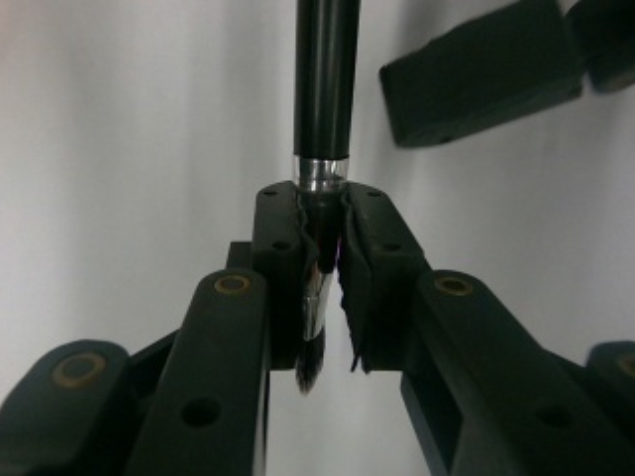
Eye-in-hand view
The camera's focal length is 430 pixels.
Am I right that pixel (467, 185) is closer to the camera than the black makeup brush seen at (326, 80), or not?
No
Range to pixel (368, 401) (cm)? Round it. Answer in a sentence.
The camera sees pixel (368, 401) at a depth of 17 cm.
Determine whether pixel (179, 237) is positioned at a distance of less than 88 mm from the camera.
No
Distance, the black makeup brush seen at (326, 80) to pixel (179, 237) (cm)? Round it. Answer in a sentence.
The 3D distance between the black makeup brush seen at (326, 80) and pixel (179, 237) comes to 10 cm.
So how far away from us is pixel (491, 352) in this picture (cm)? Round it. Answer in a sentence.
The z-distance from the camera to pixel (491, 352) is 6 cm.
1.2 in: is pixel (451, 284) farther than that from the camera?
Yes
